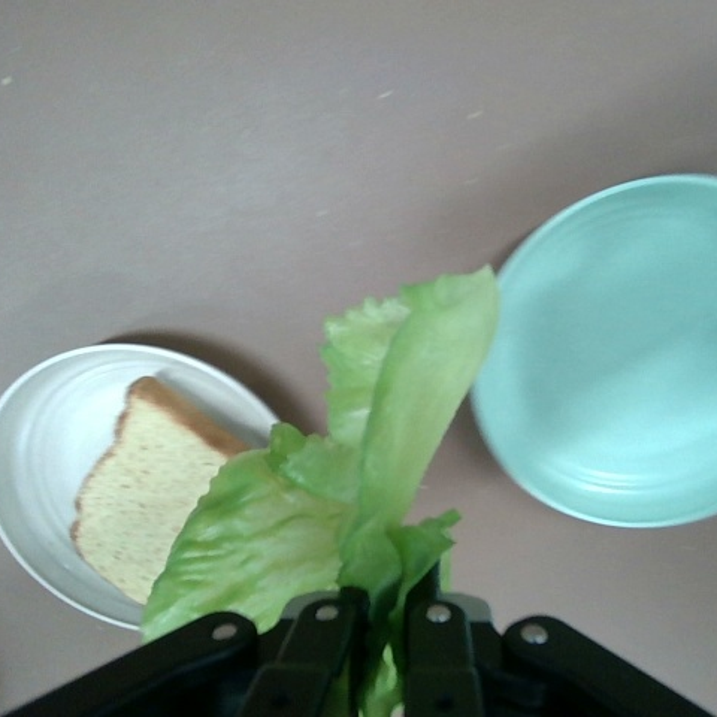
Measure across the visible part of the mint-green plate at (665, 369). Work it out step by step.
True span ≈ 19.8 cm
Edge pixels: (629, 524), (705, 177)
Span in the image = √((705 − 629)² + (524 − 177)²) = 355 px
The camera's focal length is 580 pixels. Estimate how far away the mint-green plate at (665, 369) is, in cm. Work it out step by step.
Depth = focal length × true span ÷ span in the image = 580 × 19.8 ÷ 355 = 32.3 cm
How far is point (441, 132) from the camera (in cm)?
29.9
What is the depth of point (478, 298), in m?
0.142
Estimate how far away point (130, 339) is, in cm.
34.0
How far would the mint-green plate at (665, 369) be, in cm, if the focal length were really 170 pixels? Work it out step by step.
Depth = focal length × true span ÷ span in the image = 170 × 19.8 ÷ 355 = 9.5 cm
